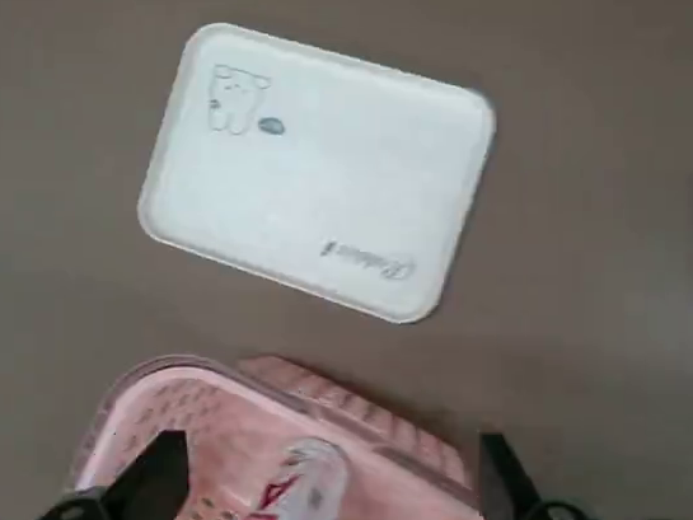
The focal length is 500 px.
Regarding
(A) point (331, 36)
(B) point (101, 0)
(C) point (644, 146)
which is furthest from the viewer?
(B) point (101, 0)

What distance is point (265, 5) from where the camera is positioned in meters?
0.496

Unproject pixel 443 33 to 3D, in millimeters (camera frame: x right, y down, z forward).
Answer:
(91, -214, 470)

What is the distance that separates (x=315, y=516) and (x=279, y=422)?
0.143m

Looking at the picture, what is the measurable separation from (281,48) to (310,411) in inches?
13.82

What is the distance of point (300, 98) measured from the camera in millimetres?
488

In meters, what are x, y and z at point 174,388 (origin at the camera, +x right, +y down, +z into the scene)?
(-0.135, 0.101, 0.387)

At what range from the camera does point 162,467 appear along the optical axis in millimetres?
123

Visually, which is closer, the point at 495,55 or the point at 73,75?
the point at 495,55

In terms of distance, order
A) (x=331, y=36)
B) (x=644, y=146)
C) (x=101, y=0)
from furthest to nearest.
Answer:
(x=101, y=0), (x=331, y=36), (x=644, y=146)

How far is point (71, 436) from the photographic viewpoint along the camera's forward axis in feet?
1.700

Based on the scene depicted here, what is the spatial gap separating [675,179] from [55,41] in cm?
62.8

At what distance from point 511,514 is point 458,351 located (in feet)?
1.206

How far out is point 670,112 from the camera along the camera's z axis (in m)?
0.438

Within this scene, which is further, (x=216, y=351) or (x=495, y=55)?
(x=216, y=351)

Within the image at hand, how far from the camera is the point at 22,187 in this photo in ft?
1.744

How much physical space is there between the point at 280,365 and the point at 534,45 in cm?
37.6

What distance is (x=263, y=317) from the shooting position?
0.490 metres

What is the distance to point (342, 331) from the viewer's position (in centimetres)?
47.9

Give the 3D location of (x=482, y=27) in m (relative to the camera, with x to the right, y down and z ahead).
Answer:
(0.128, -0.218, 0.465)

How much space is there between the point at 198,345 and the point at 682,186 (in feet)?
1.579

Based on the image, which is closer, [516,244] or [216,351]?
[516,244]

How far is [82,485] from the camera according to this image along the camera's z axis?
0.332 metres
